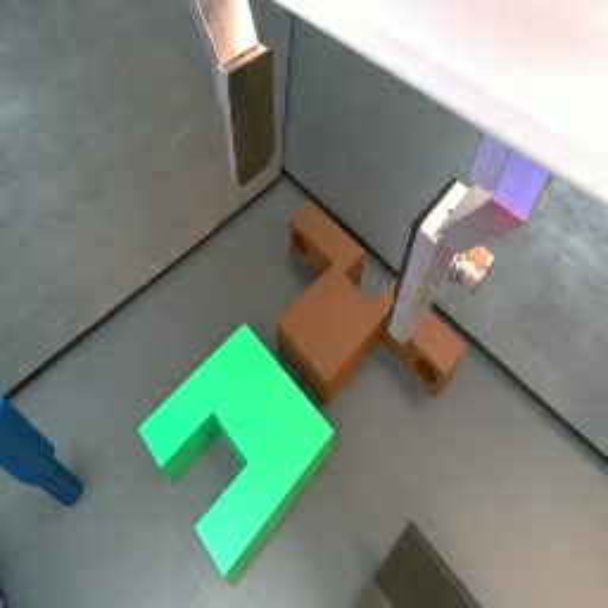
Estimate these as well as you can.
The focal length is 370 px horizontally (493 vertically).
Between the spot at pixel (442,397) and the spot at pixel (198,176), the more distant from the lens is the spot at pixel (198,176).
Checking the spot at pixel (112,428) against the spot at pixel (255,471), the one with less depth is the spot at pixel (255,471).
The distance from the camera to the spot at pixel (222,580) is 25 cm.
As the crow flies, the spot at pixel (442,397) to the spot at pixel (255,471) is 16 cm.
